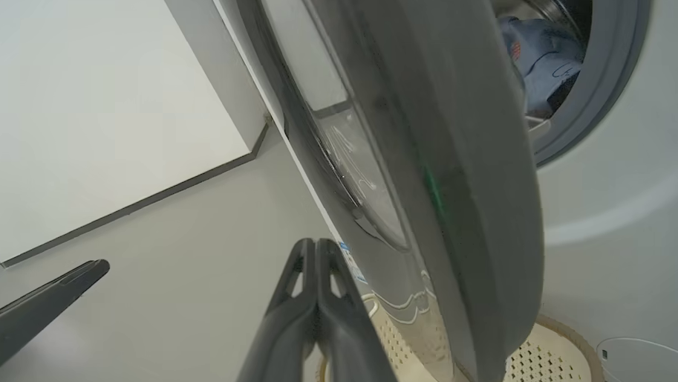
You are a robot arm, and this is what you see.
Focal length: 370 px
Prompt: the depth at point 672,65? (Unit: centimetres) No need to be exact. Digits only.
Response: 23

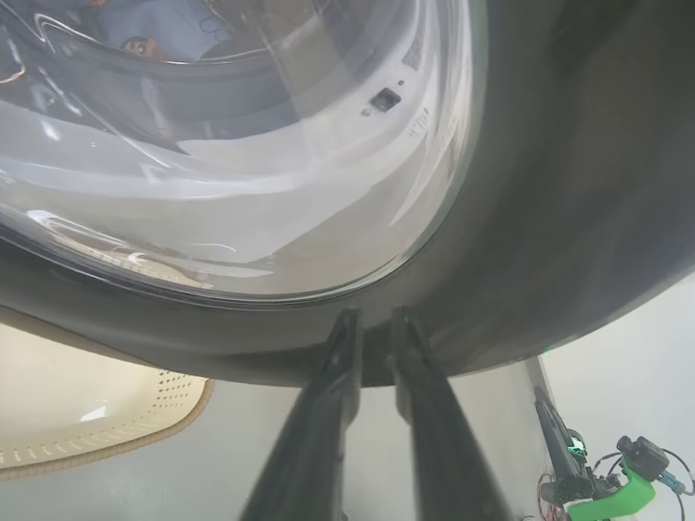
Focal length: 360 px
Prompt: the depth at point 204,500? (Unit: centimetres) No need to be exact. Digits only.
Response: 50

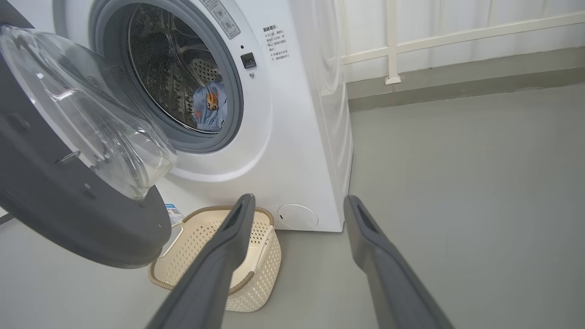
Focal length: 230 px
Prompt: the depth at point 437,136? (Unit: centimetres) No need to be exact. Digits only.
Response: 79

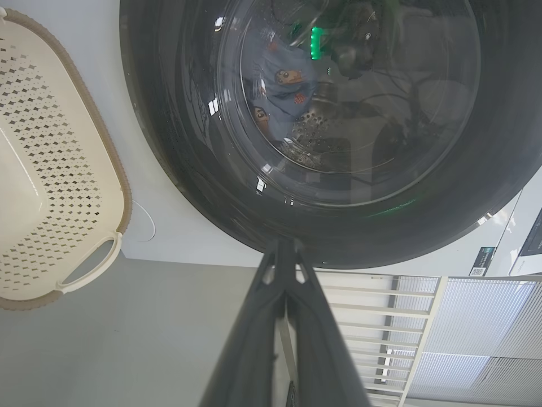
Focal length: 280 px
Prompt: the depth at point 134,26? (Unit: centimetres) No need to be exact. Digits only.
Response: 28

